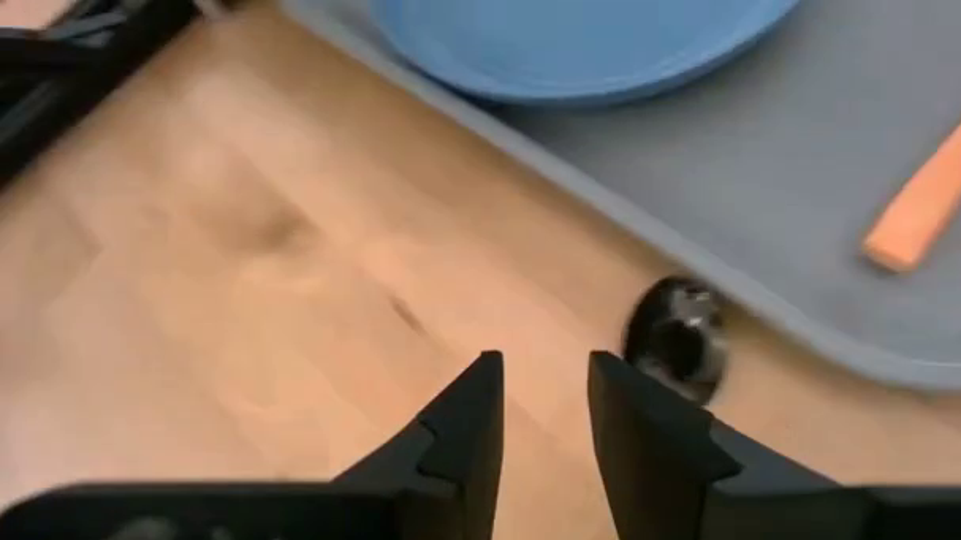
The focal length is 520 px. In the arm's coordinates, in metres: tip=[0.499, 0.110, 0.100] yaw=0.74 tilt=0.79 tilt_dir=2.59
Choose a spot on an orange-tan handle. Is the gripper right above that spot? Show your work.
Orange-tan handle: pixel (909, 227)
Spot straight below the gripper: (604, 431)
Error right in the image ≈ 0.121 m
Error up in the image ≈ 0.071 m
Image right, in the arm's axes = (cos(yaw), sin(yaw)) = (cos(0.74), sin(0.74)) = (0.738, 0.674)
Image up, in the arm's axes = (-sin(yaw), cos(yaw)) = (-0.674, 0.738)
Move = error right × image right + error up × image up = 0.121 × (0.738, 0.674) + 0.071 × (-0.674, 0.738) = (0.041, 0.134) m
New position = tip + move = (0.499, 0.110) + (0.041, 0.134) = (0.540, 0.244) m
Distance to move = √(0.041² + 0.134²) = 0.140 m
Lined up (within 0.02 m)? 0.140 ≥ 0.02, so no
